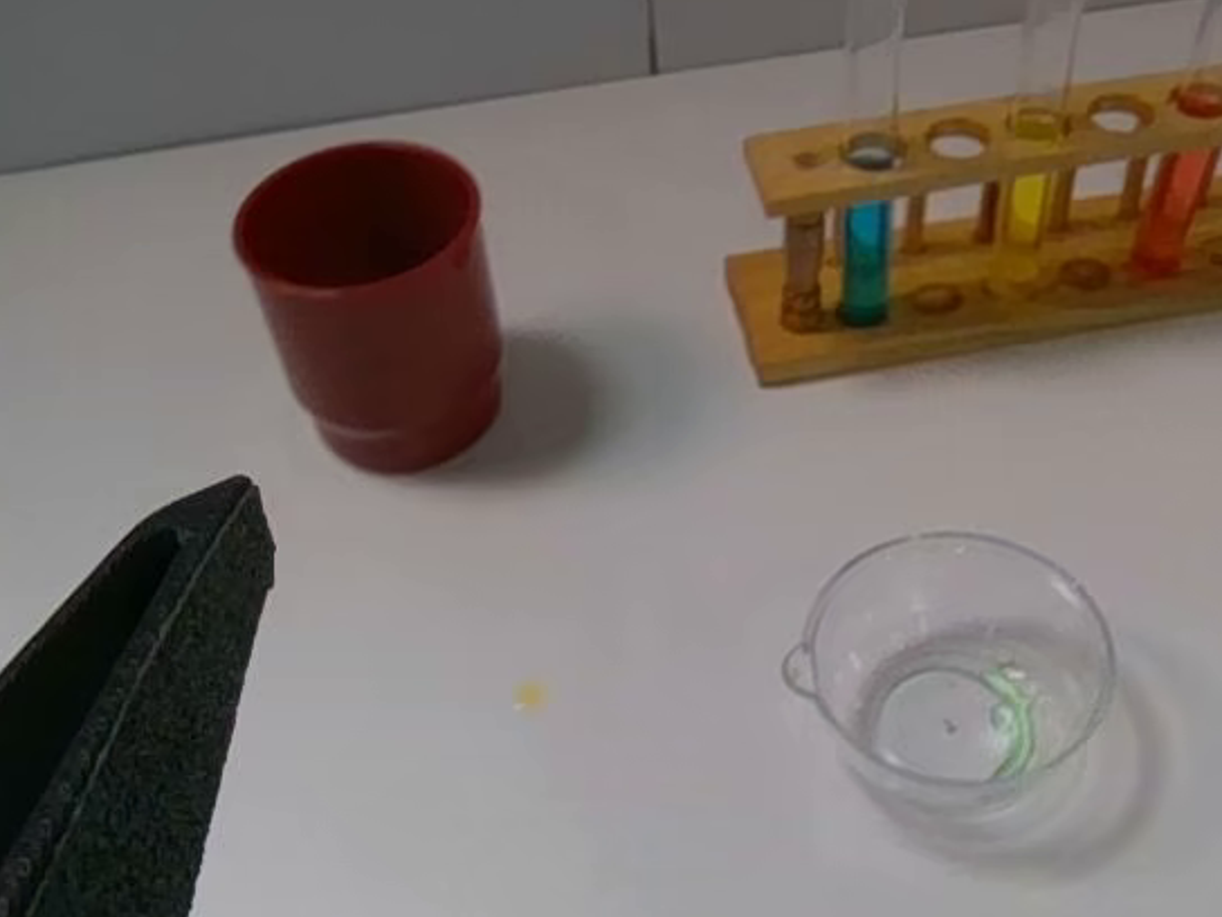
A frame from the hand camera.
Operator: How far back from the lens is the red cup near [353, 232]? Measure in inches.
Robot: Roughly 20.3 inches
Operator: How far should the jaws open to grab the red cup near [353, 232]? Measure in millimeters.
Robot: Roughly 72 millimeters
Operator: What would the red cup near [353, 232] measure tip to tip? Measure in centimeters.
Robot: Roughly 11.2 centimeters
